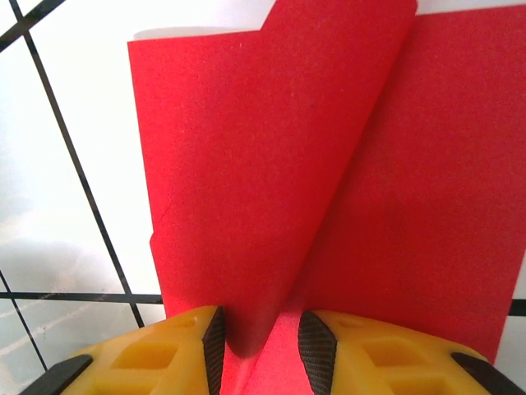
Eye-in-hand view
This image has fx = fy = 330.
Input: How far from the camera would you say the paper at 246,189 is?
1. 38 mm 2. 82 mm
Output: 2. 82 mm
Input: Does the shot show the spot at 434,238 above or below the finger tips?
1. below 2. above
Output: 2. above
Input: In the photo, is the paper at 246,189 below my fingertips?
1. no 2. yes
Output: 1. no
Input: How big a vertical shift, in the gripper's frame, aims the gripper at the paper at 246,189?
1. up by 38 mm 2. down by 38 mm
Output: 1. up by 38 mm
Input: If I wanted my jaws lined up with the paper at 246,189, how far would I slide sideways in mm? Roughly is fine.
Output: left by 6 mm
